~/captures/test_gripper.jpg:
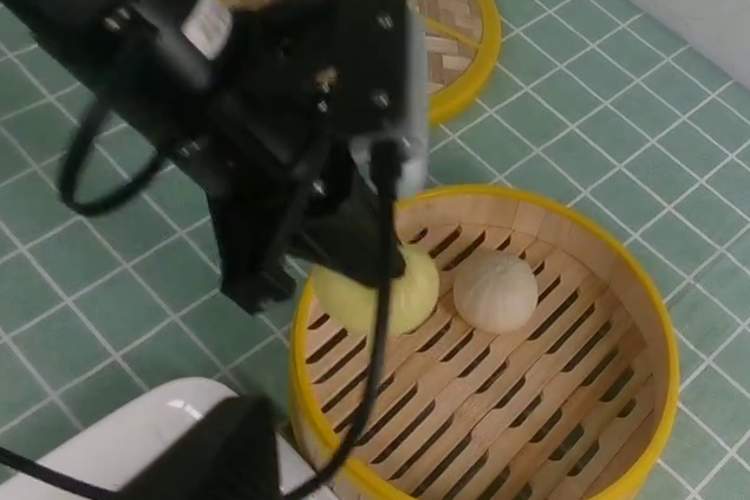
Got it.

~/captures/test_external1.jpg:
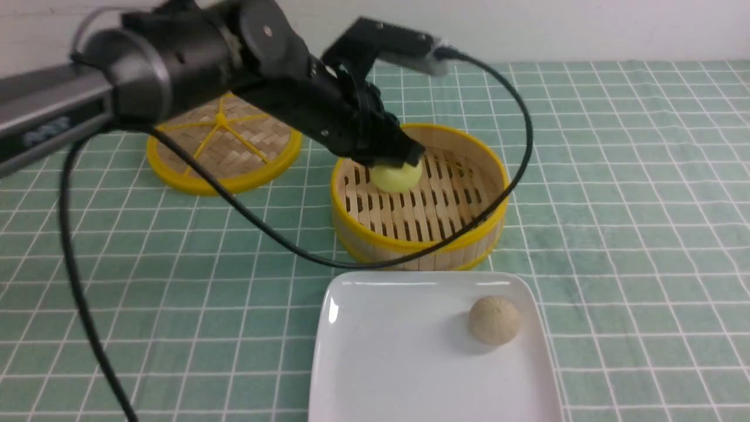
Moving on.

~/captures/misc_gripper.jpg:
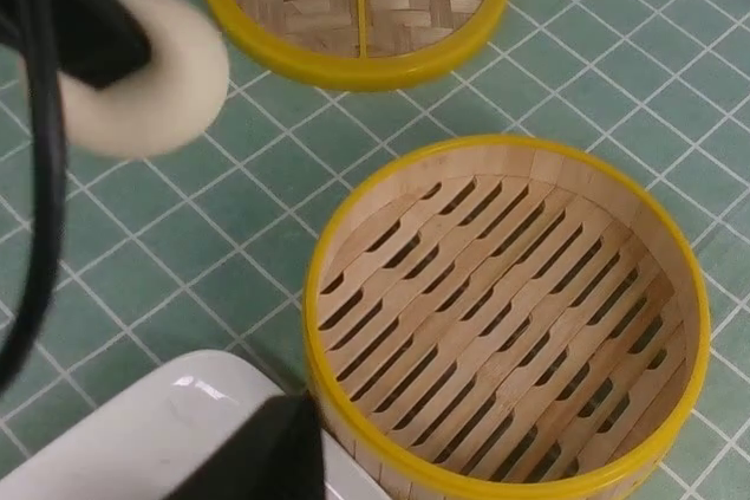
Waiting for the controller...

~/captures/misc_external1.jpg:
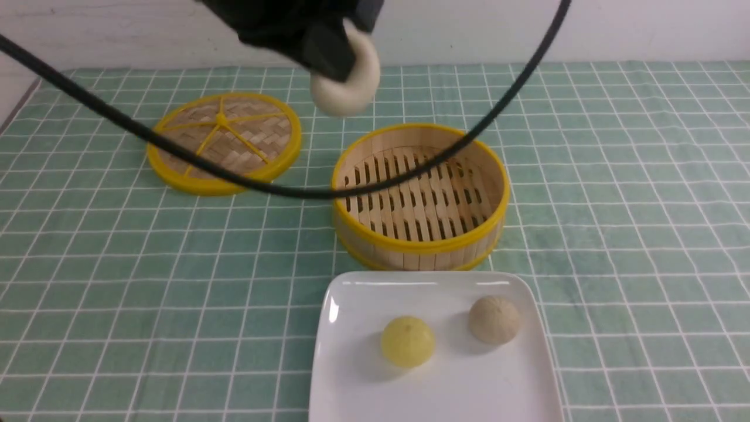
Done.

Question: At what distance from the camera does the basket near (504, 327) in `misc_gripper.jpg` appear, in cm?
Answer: 61.5 centimetres.

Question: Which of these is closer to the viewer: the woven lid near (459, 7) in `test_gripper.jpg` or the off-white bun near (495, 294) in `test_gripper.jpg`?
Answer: The off-white bun.

